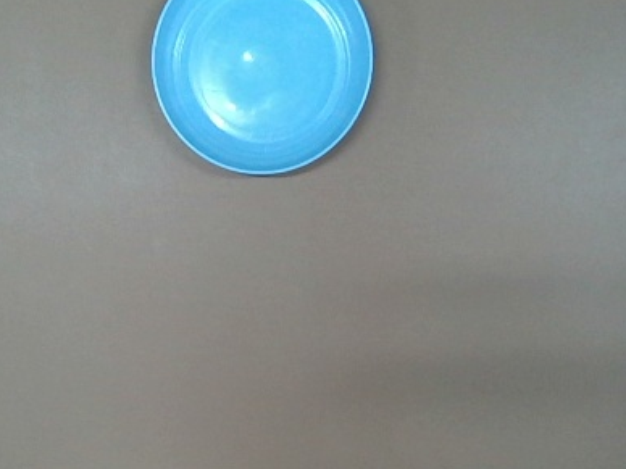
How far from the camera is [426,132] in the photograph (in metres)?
0.614

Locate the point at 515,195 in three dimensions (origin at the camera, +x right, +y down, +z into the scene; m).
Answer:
(0.191, -0.035, 0.623)

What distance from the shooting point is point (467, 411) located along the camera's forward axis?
0.628 m

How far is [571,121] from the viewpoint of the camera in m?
0.624

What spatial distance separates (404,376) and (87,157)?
1.232 ft

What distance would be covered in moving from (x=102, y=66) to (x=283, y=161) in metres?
0.193

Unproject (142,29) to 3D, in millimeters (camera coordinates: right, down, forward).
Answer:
(-160, -190, 592)

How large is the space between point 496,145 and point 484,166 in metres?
0.022

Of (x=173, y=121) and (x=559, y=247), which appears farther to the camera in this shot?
(x=559, y=247)

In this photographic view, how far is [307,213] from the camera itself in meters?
0.609

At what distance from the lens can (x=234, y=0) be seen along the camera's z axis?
0.589 m

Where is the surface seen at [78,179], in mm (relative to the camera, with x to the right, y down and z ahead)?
(-226, -53, 592)

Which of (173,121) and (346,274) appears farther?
(346,274)

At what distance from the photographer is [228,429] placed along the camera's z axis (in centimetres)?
61.2

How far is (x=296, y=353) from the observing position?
0.613m

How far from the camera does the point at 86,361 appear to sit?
599mm

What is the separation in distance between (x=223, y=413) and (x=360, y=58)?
0.362 meters

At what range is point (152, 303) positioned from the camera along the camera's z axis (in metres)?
0.602

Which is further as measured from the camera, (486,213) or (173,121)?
(486,213)

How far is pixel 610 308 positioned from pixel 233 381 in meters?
0.378

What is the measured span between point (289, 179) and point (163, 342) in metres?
0.202
